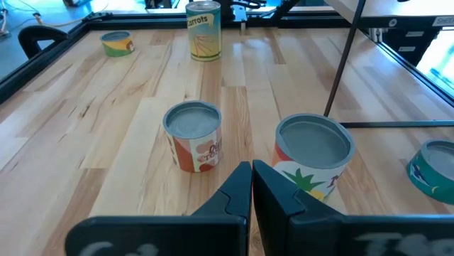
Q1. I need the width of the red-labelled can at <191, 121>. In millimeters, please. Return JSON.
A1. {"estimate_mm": 57}

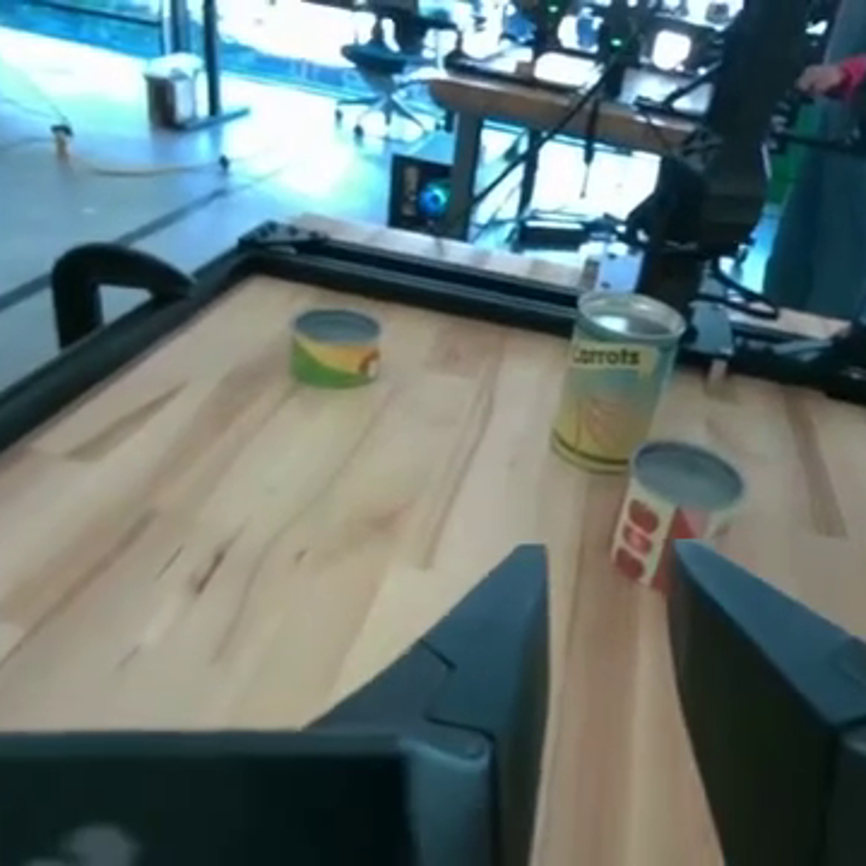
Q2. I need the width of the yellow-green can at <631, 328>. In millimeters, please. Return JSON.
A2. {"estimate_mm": 61}

